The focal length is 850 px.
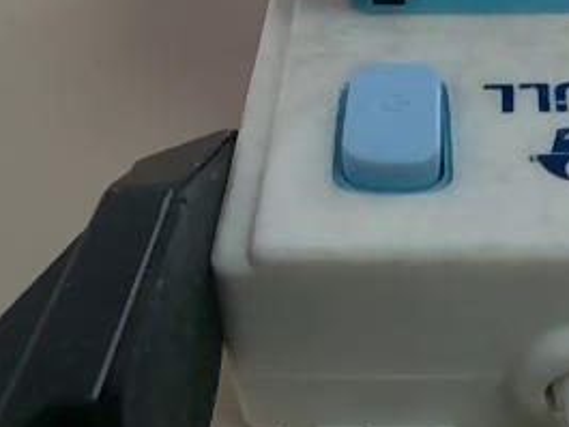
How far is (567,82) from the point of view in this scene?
3.92 inches

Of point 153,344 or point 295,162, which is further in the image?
point 295,162

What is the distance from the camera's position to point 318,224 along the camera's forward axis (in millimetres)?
89

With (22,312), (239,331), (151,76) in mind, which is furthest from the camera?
(151,76)

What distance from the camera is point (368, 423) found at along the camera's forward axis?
103 millimetres

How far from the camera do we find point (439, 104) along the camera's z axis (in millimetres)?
96

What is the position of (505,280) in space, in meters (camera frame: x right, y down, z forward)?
(0.022, 0.007, 0.083)

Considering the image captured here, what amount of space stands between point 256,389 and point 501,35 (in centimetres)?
5.5

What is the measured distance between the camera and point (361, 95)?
9.8cm

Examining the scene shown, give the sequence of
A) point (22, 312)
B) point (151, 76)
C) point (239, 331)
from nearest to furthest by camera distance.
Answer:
point (22, 312)
point (239, 331)
point (151, 76)

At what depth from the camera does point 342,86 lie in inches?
4.14

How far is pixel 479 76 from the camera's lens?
0.103 m

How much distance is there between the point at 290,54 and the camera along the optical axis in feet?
0.370

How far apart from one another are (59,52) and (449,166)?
0.108 m

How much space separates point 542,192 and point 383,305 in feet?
0.066

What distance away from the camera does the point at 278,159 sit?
97mm

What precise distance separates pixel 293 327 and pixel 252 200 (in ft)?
0.046

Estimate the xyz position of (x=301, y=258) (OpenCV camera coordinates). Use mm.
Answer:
(2, 4, 86)

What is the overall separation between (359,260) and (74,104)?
9.3 cm

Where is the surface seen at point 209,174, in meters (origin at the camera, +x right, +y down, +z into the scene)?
(-0.008, -0.004, 0.094)

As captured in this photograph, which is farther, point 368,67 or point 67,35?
point 67,35
